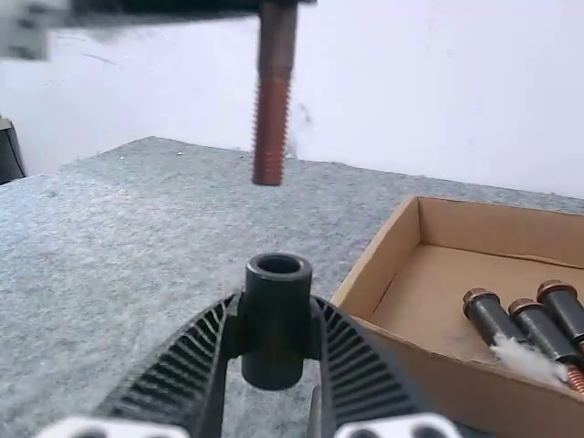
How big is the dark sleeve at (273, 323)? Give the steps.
Real size ≈ 3.9 cm
Edge pixels: (273, 390), (274, 252)
Size in pixels = √((274 - 273)² + (390 - 252)²) = 138 px
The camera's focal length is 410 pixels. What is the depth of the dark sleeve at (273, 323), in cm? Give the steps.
Distance = focal length · real size / size in pixels = 410 · 3.9 / 138 = 11.6 cm
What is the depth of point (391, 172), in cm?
47.4
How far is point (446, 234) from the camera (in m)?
0.309
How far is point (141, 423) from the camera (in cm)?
7.1
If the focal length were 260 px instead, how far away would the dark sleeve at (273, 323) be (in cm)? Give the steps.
Distance = focal length · real size / size in pixels = 260 · 3.9 / 138 = 7.3 cm
